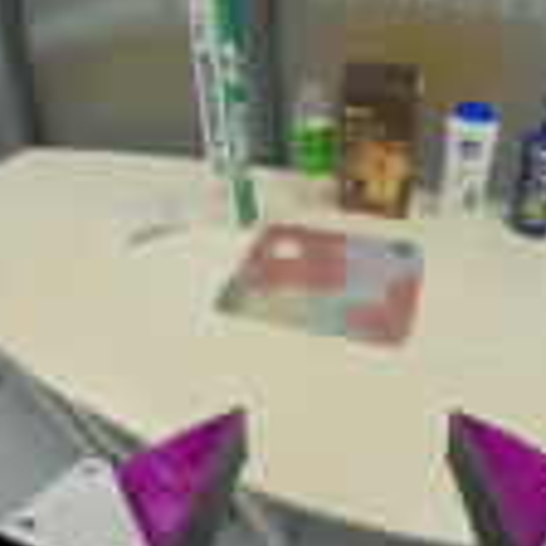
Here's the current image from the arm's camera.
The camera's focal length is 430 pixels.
Depth reading at the tall green-and-white tube?

Approximately 22.1 inches

Point to the green bottle, then give the depth in inches.

[309, 143], 26.1 inches

Looking at this photo, what's the depth of the white bottle?

Approximately 22.6 inches

Does the photo show a colourful mouse mat? (yes/no)

Yes

